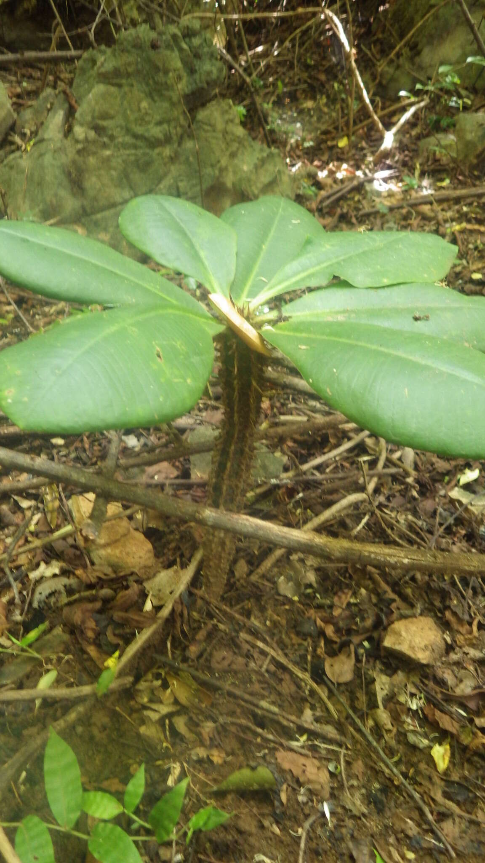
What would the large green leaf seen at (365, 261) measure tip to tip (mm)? I make the large green leaf seen at (365, 261) about 176 millimeters.
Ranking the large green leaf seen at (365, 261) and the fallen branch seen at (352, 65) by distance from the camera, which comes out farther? I think the fallen branch.
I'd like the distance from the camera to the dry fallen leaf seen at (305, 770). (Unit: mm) Estimated at 655 millimeters.
